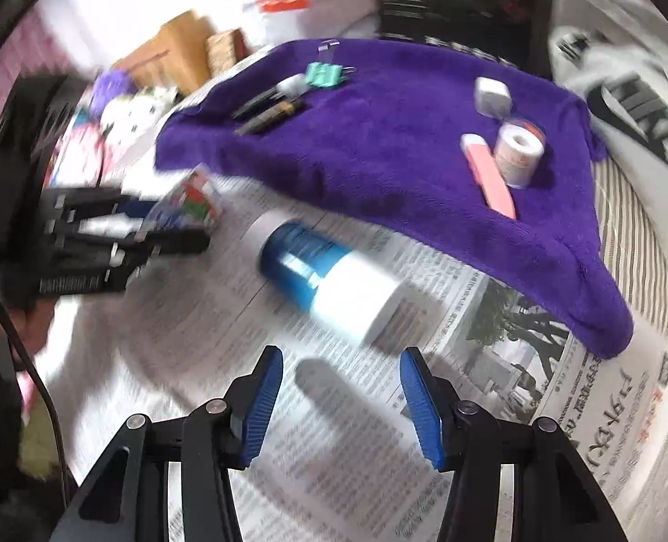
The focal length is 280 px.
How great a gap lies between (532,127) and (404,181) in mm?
130

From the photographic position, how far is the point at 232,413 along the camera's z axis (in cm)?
6.9

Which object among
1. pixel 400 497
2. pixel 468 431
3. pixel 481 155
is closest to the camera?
pixel 468 431

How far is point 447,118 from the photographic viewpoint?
188 mm

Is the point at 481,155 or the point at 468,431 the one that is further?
the point at 481,155

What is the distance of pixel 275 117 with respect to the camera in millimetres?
214

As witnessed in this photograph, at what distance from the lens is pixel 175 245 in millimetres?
147

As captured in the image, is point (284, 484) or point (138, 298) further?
point (138, 298)

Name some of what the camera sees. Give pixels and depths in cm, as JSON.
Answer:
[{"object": "blue-and-white bottle", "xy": [329, 282], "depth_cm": 10.9}]

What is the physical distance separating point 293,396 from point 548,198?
194 millimetres

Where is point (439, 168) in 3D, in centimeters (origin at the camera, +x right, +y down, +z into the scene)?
(6.9, -6.8, 16.5)

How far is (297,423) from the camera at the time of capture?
0.380ft

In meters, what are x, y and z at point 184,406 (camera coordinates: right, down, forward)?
(-0.080, 0.071, 0.121)

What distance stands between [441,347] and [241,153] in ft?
0.56

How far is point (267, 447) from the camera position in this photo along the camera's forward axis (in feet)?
0.36

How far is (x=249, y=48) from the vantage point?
574mm

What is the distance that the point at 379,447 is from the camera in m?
0.10

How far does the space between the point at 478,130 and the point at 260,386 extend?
222 mm
